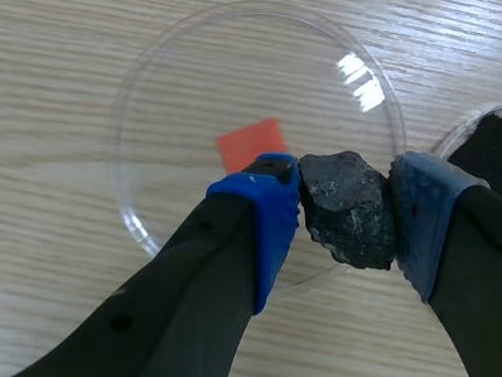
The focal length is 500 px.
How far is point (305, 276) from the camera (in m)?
0.168
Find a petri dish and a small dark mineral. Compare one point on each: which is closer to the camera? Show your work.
Petri dish: pixel (237, 66), depth: about 16.8 cm
Small dark mineral: pixel (343, 194), depth: about 13.9 cm
Depths: 13.9 < 16.8
Closer to the camera: small dark mineral
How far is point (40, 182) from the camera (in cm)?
16.3
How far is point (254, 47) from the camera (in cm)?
16.8
